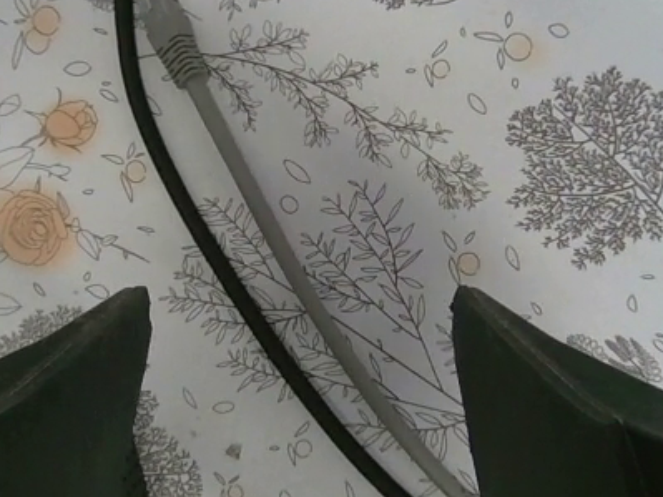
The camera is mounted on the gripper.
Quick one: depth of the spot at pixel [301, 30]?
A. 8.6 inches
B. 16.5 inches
A
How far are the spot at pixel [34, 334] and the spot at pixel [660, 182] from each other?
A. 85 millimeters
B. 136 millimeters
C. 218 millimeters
C
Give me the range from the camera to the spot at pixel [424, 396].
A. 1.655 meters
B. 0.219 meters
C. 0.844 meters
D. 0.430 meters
B
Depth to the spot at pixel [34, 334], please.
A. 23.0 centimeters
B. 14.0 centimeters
A
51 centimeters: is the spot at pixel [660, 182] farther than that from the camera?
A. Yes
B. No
B
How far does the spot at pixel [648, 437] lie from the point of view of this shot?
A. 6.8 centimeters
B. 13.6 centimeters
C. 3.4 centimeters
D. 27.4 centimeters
A
